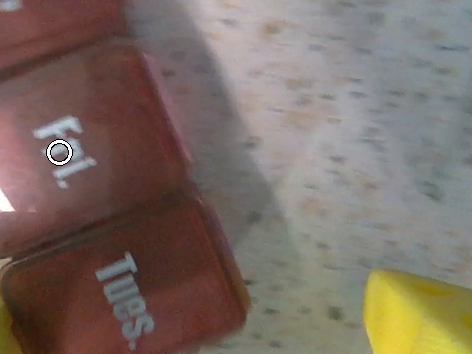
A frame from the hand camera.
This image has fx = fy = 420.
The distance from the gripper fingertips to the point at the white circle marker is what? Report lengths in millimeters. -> 46 mm, roughly.
